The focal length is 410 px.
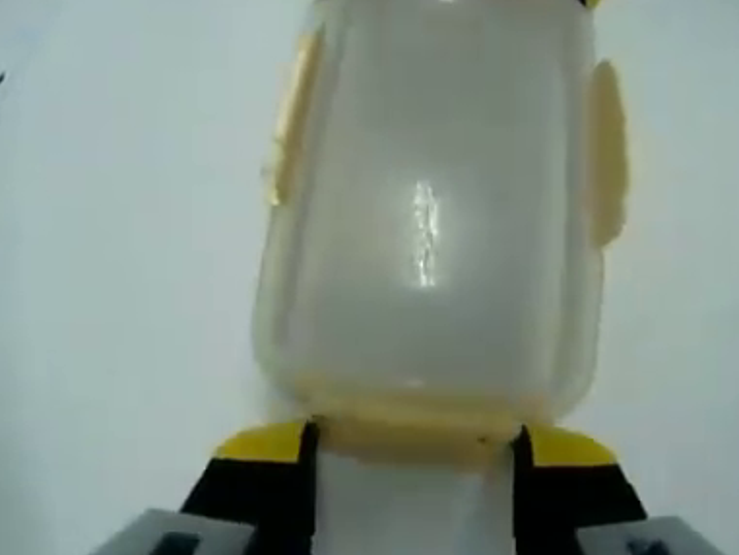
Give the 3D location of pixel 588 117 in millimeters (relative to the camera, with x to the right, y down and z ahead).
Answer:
(80, -58, 126)

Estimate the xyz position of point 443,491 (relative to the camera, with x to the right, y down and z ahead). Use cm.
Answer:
(2.3, 7.3, 12.3)

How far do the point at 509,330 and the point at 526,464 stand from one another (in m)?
0.045

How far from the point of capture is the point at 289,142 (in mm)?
138

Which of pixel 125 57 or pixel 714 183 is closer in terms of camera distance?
pixel 714 183

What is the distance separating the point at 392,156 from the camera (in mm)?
129

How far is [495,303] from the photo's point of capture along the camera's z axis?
0.393ft

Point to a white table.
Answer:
[57, 243]

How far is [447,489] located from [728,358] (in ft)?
0.401

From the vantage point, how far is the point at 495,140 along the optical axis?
0.416ft

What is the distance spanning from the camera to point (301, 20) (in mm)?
149

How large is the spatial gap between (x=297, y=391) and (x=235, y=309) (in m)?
0.035

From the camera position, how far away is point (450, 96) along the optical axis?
0.131m

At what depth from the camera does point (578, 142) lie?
0.411ft

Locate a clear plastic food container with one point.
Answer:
(427, 171)

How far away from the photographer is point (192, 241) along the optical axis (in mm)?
142

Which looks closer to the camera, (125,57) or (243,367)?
(243,367)

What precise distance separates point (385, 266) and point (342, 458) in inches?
2.56
